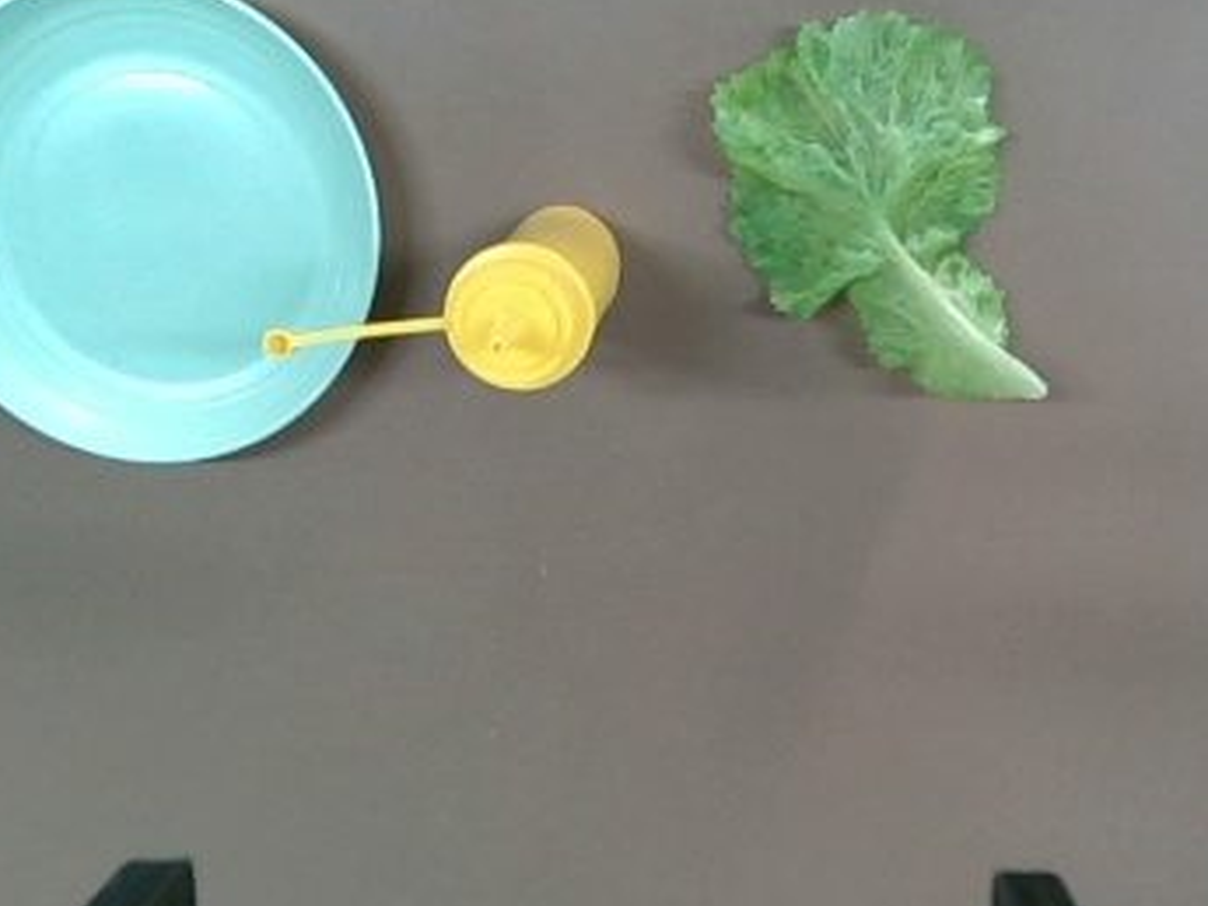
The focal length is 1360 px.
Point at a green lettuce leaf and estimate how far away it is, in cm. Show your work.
Location: (863, 138)
Edge pixels: (840, 17), (898, 369)
Size in pixels = sqrt((898 - 840)^2 + (369 - 17)^2) = 357 px
Physical size ≈ 14.2 cm
Depth = focal length * physical size / size in pixels = 1360 * 14.2 / 357 = 54.1 cm
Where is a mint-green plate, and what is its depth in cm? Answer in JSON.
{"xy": [131, 173], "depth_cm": 55.8}
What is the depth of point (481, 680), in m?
0.611
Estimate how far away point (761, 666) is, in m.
0.605
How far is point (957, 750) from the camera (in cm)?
61.1
